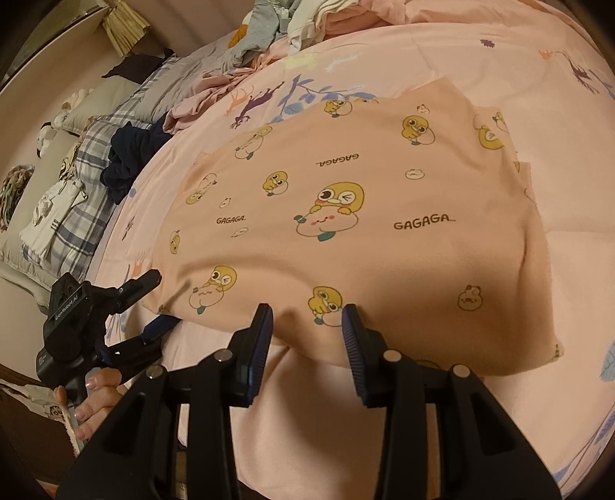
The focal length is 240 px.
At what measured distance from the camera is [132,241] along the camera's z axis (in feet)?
1.143

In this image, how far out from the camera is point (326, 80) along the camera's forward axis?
272 mm

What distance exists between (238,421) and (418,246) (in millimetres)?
156

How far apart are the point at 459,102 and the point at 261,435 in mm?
290

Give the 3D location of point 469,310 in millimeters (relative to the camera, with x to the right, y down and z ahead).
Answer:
(81, 29, 97)

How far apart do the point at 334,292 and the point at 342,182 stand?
80 millimetres

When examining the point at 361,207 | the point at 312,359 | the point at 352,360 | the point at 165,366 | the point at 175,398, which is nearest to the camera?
the point at 175,398

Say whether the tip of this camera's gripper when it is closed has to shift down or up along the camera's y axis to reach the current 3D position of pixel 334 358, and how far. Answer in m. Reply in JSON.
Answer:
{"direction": "down", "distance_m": 0.020}

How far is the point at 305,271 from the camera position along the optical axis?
0.487ft

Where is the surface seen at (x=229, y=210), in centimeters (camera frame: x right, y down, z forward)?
(-7.5, -3.9, 21.3)

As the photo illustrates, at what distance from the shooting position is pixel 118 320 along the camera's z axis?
0.267 metres

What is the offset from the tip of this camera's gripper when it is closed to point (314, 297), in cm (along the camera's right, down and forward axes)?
(0.3, -1.0, 0.9)

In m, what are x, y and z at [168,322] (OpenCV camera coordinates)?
(-0.138, 0.070, 0.197)

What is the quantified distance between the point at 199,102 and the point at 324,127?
1.480 ft

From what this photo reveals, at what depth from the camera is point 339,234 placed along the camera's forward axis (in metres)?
0.149

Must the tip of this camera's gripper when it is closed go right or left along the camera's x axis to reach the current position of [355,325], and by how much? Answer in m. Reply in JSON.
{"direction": "right", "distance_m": 0.019}

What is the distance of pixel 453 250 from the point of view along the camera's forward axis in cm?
11.3

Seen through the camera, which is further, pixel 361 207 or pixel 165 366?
pixel 165 366

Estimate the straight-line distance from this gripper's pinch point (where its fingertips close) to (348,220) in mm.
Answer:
65

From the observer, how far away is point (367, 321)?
119mm

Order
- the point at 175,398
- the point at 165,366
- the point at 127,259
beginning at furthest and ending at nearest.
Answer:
1. the point at 127,259
2. the point at 165,366
3. the point at 175,398

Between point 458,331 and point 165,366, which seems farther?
point 165,366

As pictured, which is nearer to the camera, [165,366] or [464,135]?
[464,135]

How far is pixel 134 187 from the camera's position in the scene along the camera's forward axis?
0.496m

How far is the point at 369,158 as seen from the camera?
163 millimetres

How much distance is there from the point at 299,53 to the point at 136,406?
1.753 feet

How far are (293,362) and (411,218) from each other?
0.362ft
